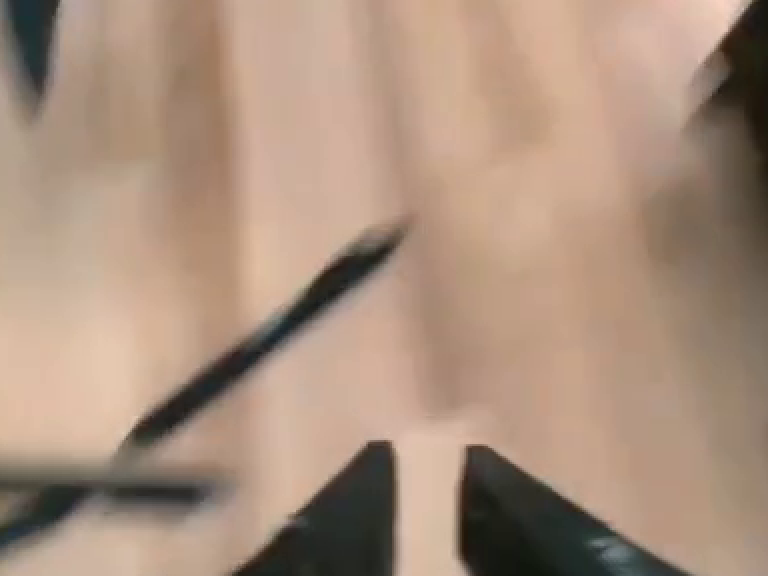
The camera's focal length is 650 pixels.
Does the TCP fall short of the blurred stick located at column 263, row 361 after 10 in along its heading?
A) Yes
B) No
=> B) No
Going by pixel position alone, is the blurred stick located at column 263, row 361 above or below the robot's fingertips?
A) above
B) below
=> A) above
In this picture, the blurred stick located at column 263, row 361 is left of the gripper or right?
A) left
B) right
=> A) left
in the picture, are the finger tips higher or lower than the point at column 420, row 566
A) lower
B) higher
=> B) higher
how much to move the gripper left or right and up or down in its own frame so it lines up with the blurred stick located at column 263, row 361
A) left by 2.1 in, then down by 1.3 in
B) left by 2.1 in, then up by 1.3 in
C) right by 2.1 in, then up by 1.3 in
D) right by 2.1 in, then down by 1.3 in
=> A) left by 2.1 in, then down by 1.3 in
